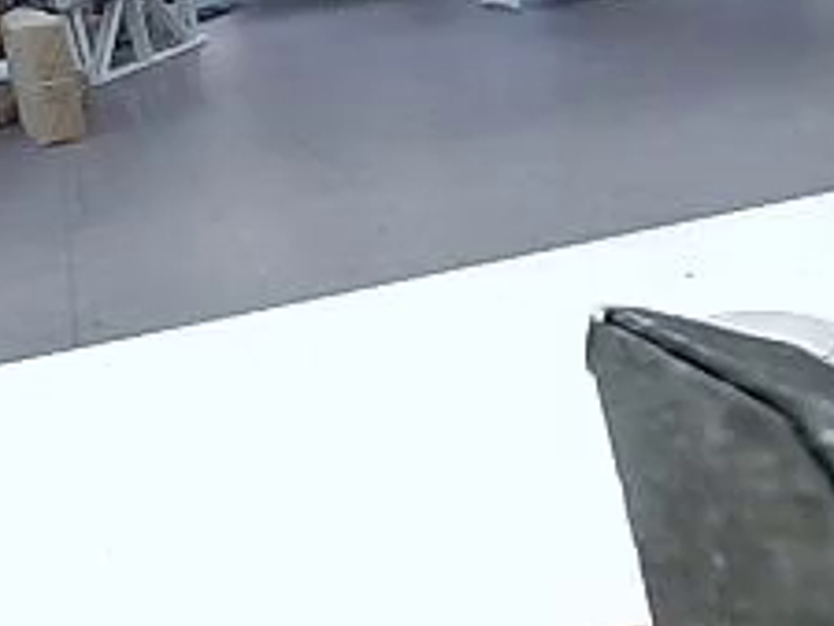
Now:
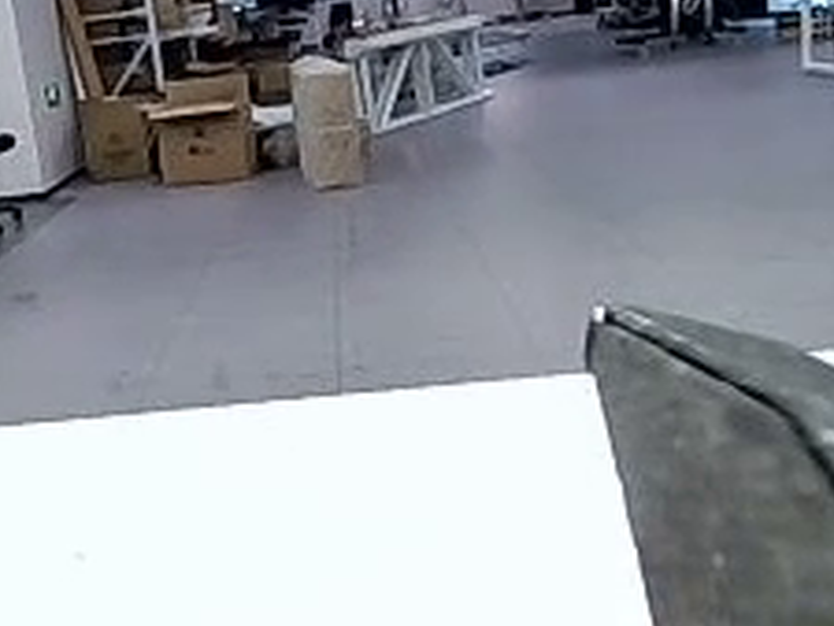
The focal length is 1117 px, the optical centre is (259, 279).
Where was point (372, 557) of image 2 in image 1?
[54, 523]
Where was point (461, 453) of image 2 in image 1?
[145, 406]
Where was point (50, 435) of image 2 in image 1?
out of view
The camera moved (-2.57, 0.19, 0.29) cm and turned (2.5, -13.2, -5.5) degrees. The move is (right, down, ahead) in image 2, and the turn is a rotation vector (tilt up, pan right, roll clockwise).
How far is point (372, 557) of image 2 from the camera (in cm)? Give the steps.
In image 1: (54, 523)
Lens distortion: small
With the camera's turn undone = (54, 523) rotated by (-2.5, 13.2, 5.5) degrees = (288, 561)
Disparity in x = 288 − 372 = -84 px
Pixels from centre = 288 − 259 = 29 px
Depth = (focal length × move right − pixels from centre × move ahead) / disparity = (1117 × (-2.57) − 29 × 0.29) / (-84) = (-2870.69 − 8.41) / (-84) = -2879.1 / (-84) = 34.3 cm
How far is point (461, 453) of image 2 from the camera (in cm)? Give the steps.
In image 1: (145, 406)
Lens distortion: small
With the camera's turn undone = (145, 406) rotated by (-2.5, 13.2, 5.5) degrees = (389, 457)
Disparity in x = 389 − 461 = -72 px
Pixels from centre = 389 − 259 = 130 px
Depth = (focal length × move right − pixels from centre × move ahead) / disparity = (1117 × (-2.57) − 130 × 0.29) / (-72) = (-2870.69 − 37.7) / (-72) = -2908.39 / (-72) = 40.4 cm
